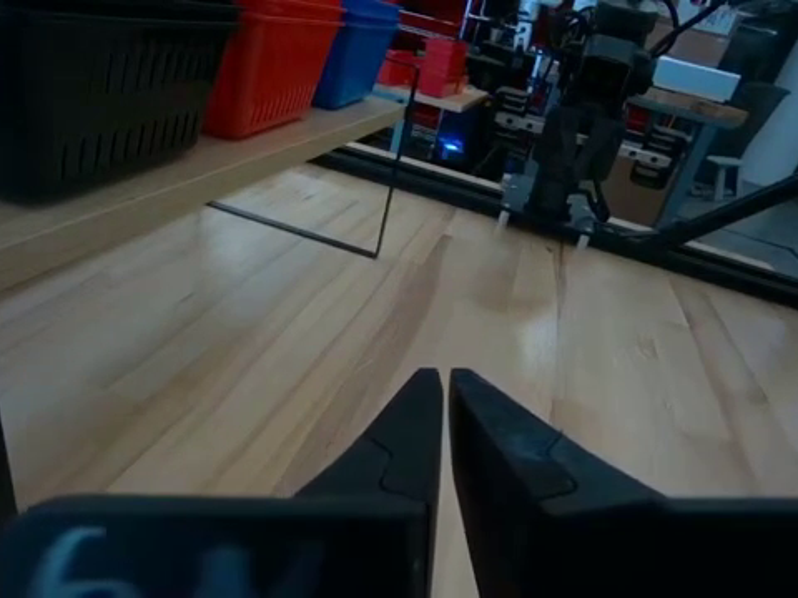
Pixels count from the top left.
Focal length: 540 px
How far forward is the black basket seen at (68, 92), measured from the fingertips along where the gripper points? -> 0.065 m
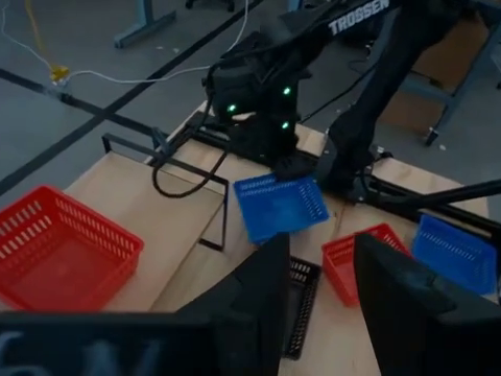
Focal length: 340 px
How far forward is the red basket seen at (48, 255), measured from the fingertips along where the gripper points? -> 0.245 m
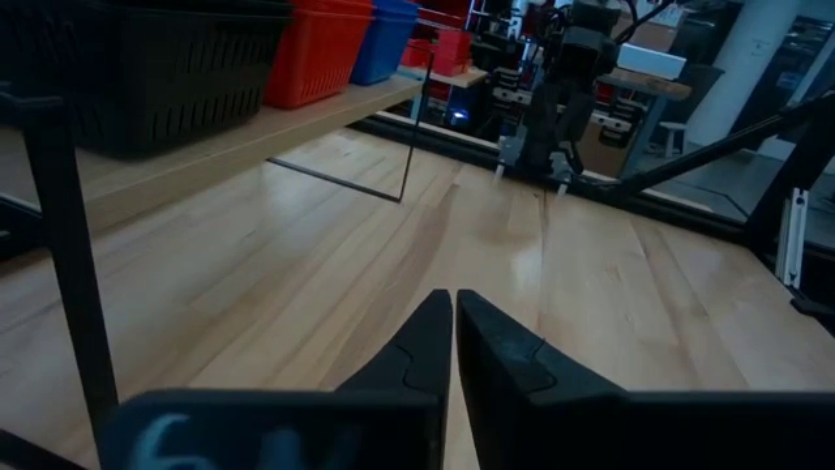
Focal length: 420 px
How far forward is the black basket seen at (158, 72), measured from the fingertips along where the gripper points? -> 0.065 m
